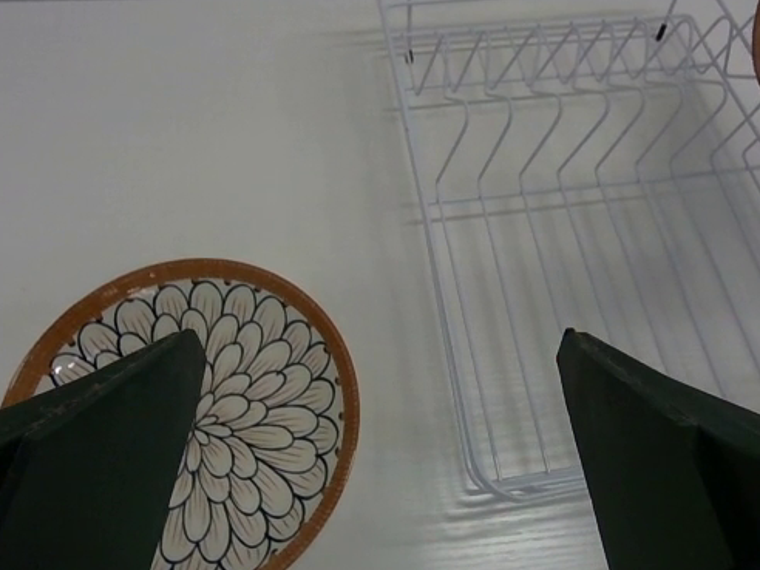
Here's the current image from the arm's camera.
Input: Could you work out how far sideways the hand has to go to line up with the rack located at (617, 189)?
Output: Relative to the jaws, the side-to-side position of the rack located at (617, 189) is 0.18 meters right.
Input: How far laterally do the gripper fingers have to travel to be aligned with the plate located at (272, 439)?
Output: In the left-right direction, the plate located at (272, 439) is displaced from the claw by 0.07 meters left.
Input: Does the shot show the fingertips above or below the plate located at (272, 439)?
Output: The fingertips appear above the plate located at (272, 439) in the shot.
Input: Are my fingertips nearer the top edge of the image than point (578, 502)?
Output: Yes.
